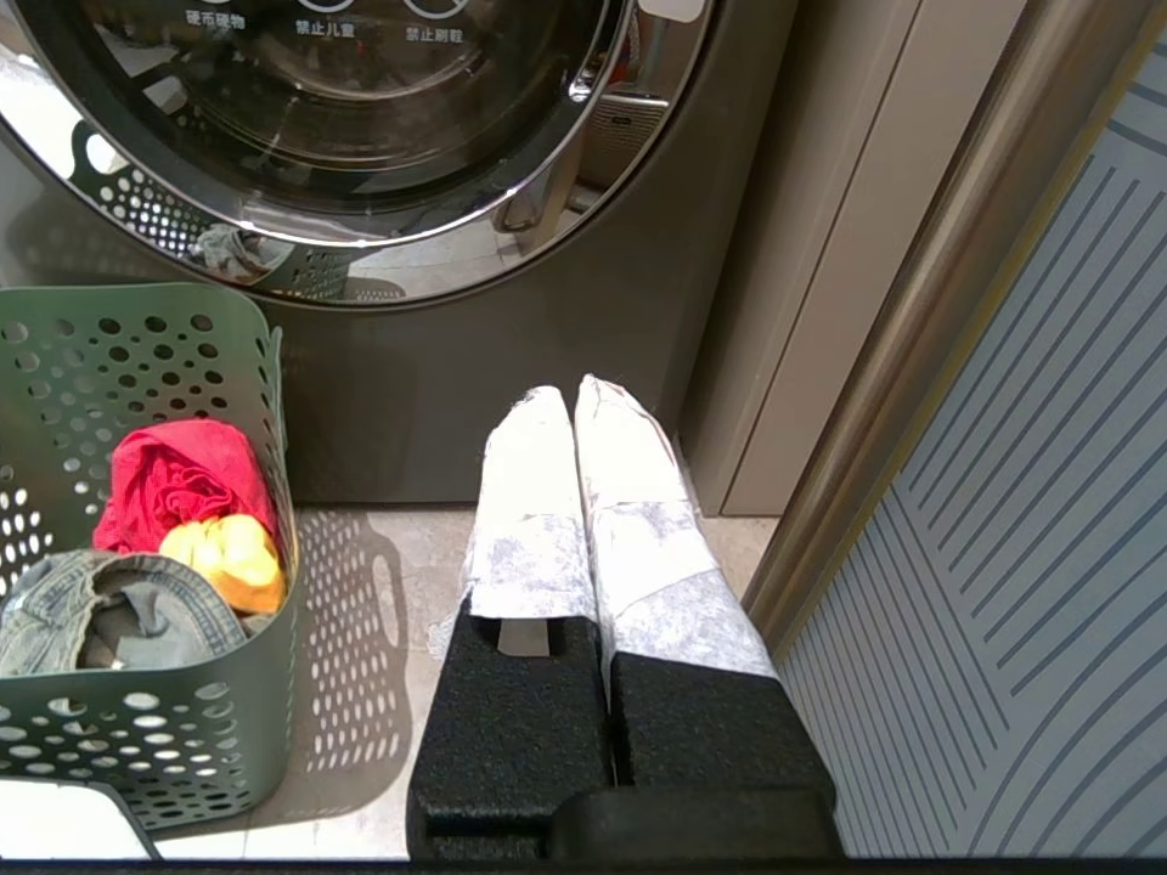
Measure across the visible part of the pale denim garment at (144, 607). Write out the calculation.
Real span ~ 17.9 cm
Endpoints: (0, 615), (226, 604)
Span in pixels = sqrt((226 - 0)**2 + (615 - 604)**2) = 226 px
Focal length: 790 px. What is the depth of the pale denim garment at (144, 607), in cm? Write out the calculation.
Distance from the camera = focal length * real span / span in pixels = 790 * 17.9 / 226 = 62.6 cm
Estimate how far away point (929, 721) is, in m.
0.361
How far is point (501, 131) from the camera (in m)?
0.588
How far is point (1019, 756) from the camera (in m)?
0.305
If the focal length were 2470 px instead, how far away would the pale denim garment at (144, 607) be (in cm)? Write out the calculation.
Distance from the camera = focal length * real span / span in pixels = 2470 * 17.9 / 226 = 195.6 cm
